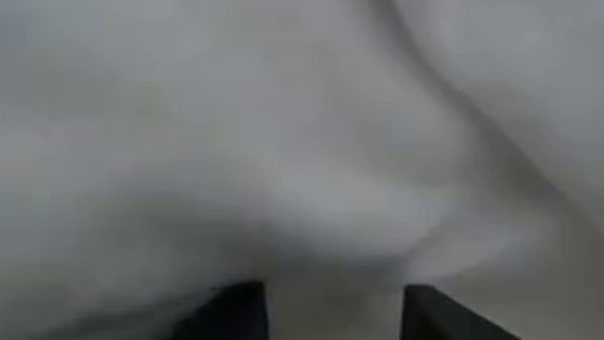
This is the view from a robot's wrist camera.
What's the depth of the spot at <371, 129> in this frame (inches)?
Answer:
Maybe 4 inches.
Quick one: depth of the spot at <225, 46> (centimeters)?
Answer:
It's about 10 centimeters away.
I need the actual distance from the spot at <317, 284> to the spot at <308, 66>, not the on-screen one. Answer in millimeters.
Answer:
I get 34 millimeters.
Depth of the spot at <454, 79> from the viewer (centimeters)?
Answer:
Depth: 11 centimeters.
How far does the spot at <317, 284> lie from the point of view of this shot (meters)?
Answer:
Approximately 0.11 meters.
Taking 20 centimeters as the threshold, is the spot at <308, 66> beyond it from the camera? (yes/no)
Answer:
no
